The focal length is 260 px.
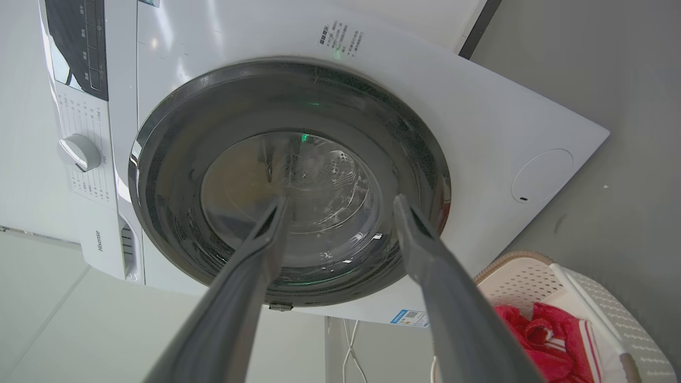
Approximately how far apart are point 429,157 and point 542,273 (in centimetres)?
28.8

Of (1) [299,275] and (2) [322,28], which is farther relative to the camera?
(1) [299,275]

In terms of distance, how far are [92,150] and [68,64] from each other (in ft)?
0.419

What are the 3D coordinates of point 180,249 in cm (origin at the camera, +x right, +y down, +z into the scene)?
(-28.4, 10.9, 47.0)

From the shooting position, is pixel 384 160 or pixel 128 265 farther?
pixel 128 265

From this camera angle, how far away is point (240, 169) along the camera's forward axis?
1.434 feet

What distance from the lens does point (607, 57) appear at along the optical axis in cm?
46.2

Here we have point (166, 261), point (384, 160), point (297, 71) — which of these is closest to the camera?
point (297, 71)

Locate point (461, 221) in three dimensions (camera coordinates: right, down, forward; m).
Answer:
(0.238, 0.063, 0.506)

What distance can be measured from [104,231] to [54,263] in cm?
102.8

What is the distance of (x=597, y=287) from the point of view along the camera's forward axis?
1.129 ft

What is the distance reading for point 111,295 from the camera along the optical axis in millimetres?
1101

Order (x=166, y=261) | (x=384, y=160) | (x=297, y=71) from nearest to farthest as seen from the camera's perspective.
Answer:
(x=297, y=71)
(x=384, y=160)
(x=166, y=261)

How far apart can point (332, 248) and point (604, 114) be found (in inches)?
22.18

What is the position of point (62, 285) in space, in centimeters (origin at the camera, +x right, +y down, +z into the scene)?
(-116.6, 41.1, 105.5)

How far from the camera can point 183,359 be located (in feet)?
0.191

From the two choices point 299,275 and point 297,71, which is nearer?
point 297,71

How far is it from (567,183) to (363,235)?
0.403 m

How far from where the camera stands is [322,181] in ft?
1.621

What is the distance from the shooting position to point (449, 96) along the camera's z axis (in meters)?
0.363

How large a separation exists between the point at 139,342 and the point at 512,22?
1716 mm

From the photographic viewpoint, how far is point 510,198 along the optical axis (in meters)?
0.481

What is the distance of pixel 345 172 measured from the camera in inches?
18.96
